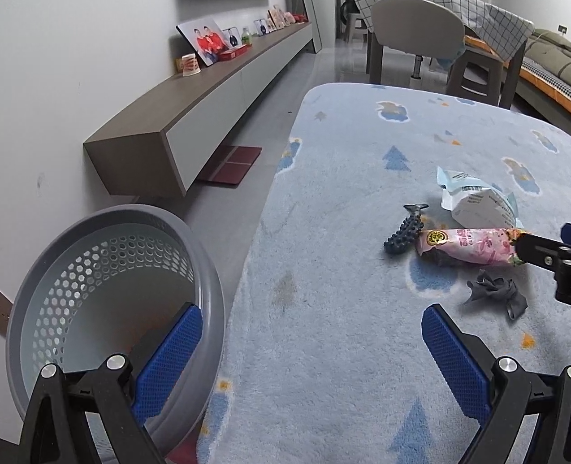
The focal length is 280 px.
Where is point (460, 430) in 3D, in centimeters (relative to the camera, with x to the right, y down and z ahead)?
(10.8, 13.0, 11.5)

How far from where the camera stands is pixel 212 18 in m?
1.01

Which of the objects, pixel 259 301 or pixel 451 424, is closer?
pixel 451 424

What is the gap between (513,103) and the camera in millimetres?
1565

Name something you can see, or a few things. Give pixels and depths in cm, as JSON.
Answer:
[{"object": "low wall cabinet", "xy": [205, 107], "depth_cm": 72.9}, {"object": "grey perforated basket", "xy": [102, 268], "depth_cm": 29.4}, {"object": "chair", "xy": [420, 32], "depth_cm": 70.0}]

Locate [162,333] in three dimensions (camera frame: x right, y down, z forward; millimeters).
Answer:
(-45, 36, 88)

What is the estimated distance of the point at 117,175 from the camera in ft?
2.23

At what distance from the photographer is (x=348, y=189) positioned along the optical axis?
277mm

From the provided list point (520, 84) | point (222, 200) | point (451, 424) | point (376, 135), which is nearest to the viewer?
point (451, 424)

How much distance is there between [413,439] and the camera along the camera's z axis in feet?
0.39

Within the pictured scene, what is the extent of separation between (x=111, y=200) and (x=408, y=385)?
0.92 meters

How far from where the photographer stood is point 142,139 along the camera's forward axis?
574 mm

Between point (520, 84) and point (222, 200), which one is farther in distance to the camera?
point (520, 84)

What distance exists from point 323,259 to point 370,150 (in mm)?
180

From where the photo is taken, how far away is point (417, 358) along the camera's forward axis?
157mm

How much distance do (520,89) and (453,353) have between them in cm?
258.5

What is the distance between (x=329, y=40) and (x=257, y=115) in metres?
2.32

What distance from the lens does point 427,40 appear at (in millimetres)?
716
